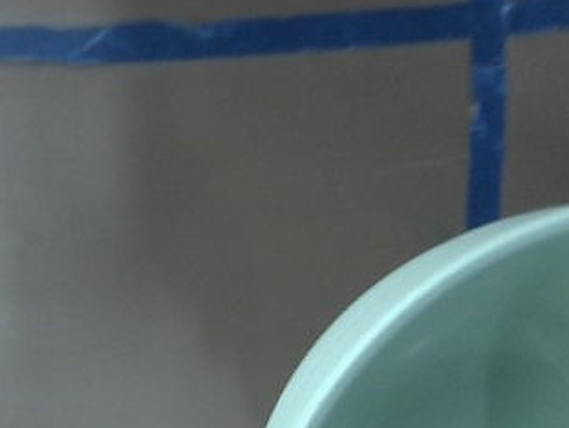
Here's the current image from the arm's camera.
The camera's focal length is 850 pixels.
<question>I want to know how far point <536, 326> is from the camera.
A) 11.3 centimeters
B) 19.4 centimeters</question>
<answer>B</answer>
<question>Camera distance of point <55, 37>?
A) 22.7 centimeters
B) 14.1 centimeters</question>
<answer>A</answer>
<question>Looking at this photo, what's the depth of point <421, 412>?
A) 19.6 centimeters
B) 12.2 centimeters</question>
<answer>A</answer>
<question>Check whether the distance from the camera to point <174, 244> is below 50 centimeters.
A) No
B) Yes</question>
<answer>B</answer>
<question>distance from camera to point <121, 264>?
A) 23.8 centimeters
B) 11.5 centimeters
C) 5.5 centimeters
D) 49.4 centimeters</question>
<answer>A</answer>
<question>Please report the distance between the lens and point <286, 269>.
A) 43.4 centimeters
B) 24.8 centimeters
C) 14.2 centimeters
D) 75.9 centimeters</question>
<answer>B</answer>
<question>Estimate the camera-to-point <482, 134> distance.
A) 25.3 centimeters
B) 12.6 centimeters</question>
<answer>A</answer>
